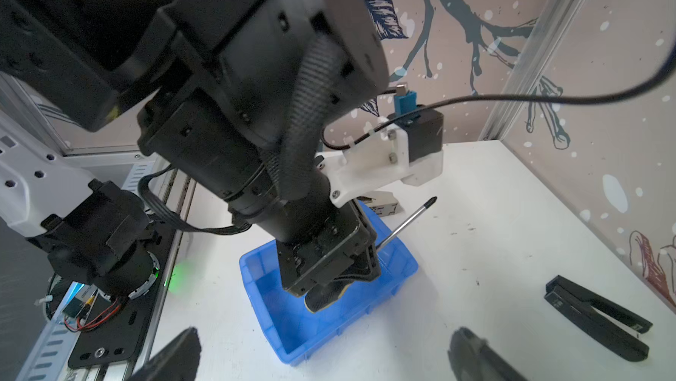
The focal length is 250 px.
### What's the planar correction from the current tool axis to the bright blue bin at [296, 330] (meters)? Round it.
left by 0.04 m and down by 0.20 m

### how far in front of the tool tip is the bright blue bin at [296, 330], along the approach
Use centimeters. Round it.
16 cm

